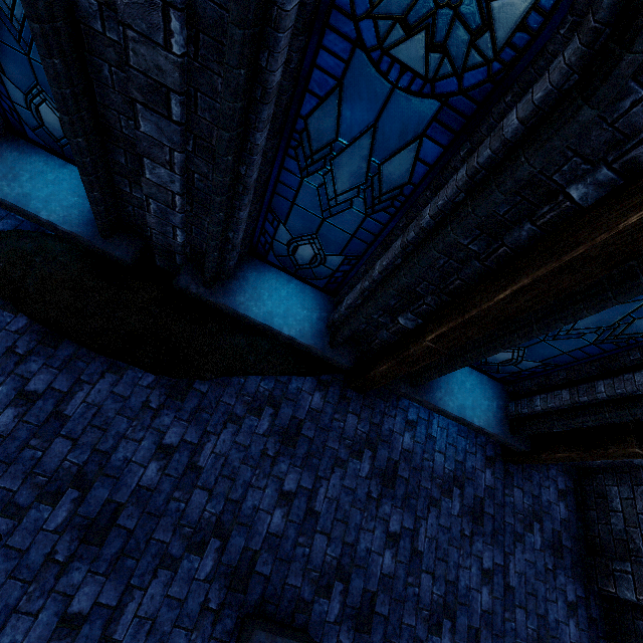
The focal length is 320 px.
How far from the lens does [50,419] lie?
3.36 meters

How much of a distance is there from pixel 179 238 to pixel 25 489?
2.88 metres

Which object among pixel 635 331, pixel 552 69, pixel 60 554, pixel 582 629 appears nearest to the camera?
pixel 552 69

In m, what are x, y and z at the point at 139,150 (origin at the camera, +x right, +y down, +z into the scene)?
(-1.58, -1.49, 2.79)

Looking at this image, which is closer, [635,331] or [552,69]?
[552,69]

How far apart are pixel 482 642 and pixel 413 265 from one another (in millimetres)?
4759

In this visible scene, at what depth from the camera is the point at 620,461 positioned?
16.2 ft

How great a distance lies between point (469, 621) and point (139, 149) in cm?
637

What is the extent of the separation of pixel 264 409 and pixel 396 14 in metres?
3.93

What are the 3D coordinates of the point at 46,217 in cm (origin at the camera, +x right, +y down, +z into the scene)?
(-308, -117, 361)

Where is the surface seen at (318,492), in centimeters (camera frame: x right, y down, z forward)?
(-3, 213, 400)

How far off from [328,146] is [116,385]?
3426 millimetres

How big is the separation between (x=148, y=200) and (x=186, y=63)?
4.94 ft

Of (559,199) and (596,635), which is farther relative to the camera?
(596,635)

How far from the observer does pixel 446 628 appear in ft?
12.7

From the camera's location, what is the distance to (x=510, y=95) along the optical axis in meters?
2.02

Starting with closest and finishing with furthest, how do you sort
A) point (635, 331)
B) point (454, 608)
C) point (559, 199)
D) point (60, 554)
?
1. point (559, 199)
2. point (60, 554)
3. point (635, 331)
4. point (454, 608)

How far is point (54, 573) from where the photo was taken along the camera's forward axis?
2.91m

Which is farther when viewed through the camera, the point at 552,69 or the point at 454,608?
the point at 454,608

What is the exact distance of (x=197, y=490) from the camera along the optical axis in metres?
3.56

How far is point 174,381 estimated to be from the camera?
3.94m

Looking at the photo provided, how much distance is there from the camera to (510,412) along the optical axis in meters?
4.68

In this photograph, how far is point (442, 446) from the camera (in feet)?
16.1
